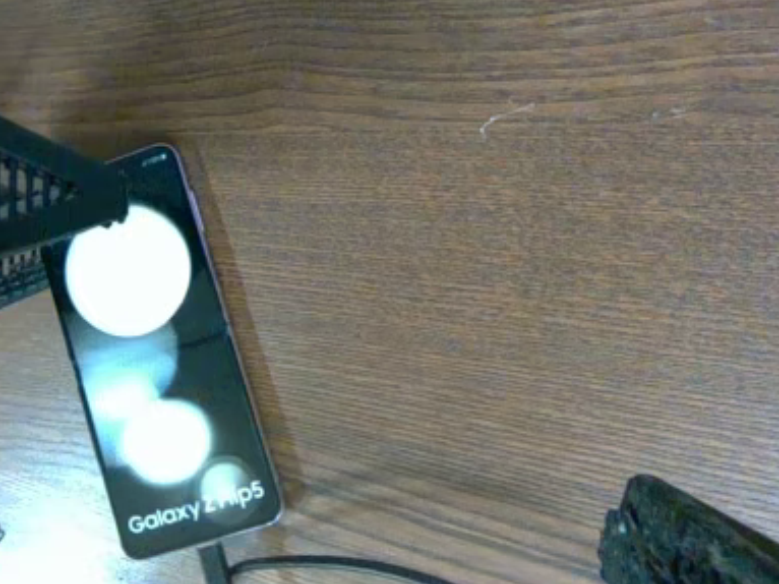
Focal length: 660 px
- the phone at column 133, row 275 distance (gripper tips): 8.1 in
